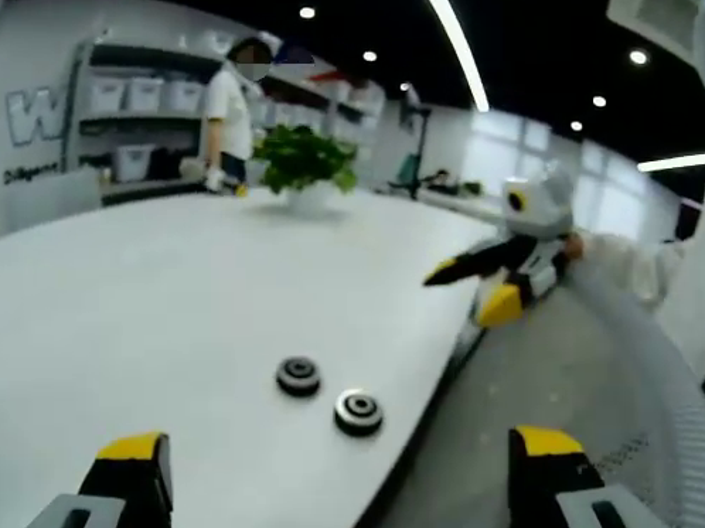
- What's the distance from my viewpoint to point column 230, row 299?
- around 15.9 inches
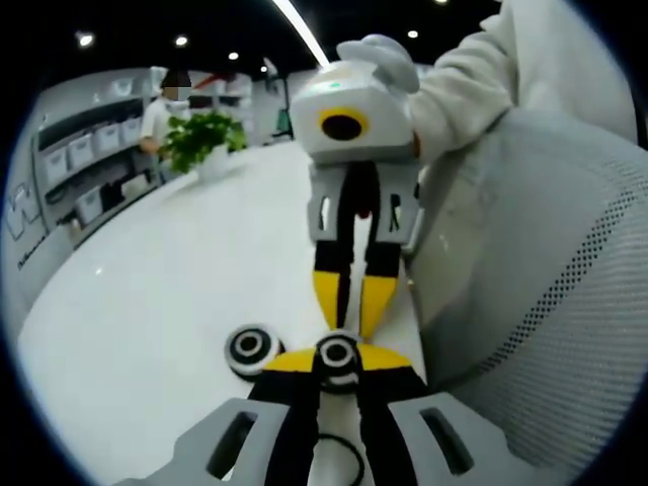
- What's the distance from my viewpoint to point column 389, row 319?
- around 6.4 inches
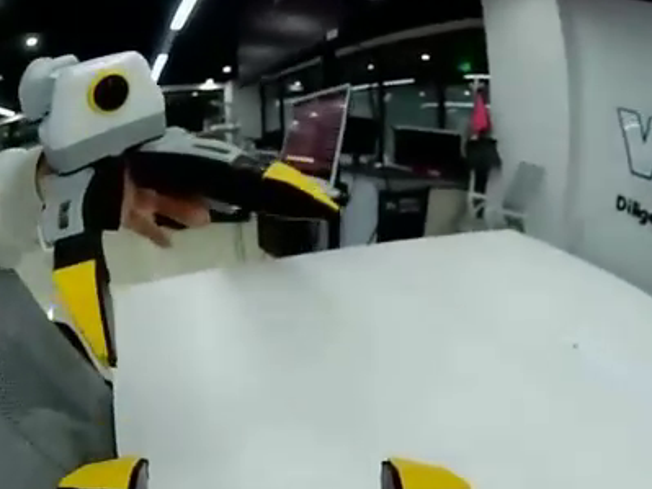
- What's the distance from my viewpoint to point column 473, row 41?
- around 108.1 inches
